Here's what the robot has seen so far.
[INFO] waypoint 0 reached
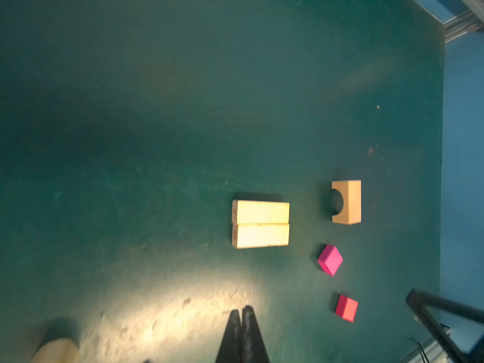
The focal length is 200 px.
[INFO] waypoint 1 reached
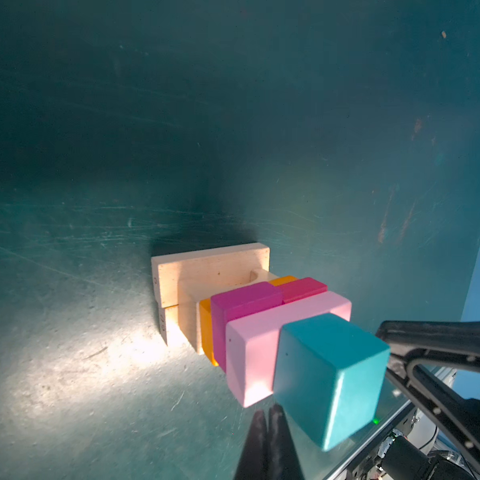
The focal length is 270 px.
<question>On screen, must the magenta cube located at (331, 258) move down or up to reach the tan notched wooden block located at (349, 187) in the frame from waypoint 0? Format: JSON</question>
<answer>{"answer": "up"}</answer>
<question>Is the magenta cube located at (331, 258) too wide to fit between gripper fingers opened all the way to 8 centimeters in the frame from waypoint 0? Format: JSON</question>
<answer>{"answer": false}</answer>
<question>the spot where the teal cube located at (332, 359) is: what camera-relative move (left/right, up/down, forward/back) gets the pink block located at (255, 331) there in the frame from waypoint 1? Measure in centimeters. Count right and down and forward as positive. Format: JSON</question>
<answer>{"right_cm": 2.6, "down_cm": 0.6, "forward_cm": -1.3}</answer>
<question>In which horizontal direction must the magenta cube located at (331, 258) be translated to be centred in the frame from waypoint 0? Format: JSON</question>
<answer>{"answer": "left"}</answer>
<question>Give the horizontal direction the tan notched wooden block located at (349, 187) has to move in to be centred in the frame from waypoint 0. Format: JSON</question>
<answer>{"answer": "left"}</answer>
